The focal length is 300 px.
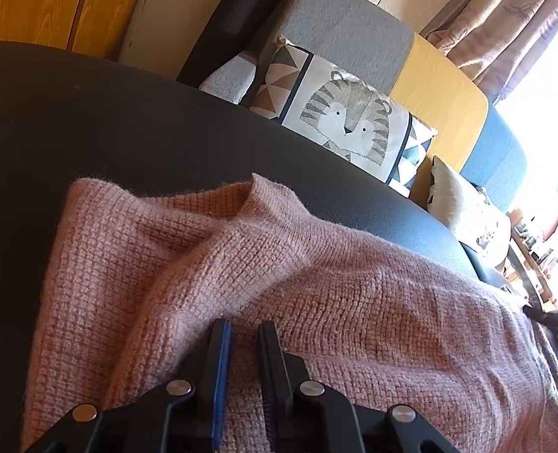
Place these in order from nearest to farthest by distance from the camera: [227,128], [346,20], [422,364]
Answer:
[422,364] → [227,128] → [346,20]

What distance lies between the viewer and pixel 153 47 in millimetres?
912

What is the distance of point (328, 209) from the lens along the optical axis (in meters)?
0.262

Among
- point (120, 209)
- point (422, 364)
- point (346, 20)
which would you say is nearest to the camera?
point (120, 209)

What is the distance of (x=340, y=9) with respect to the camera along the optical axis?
697mm

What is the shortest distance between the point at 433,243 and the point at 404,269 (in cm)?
20.0

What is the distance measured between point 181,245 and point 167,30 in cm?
109.1

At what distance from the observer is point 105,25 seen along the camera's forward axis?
705 millimetres

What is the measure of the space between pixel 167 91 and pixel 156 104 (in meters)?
0.043

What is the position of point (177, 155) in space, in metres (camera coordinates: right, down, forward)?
(-0.074, -0.054, 0.215)

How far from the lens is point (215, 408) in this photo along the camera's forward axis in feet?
0.215

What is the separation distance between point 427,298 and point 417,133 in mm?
735

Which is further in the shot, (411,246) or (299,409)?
(411,246)

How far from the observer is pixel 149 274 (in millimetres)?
111

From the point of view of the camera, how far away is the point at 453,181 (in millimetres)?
828

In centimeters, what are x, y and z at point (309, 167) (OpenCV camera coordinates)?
(3.1, -6.0, 30.5)

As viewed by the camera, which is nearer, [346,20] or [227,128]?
[227,128]

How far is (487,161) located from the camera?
905 mm

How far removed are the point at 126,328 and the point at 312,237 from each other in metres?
0.106

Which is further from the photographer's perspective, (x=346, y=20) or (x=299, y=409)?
(x=346, y=20)

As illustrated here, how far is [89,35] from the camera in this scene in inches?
25.65

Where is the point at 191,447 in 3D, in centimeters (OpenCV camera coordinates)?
(-1.9, 5.2, 5.6)

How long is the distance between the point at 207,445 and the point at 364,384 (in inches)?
3.14
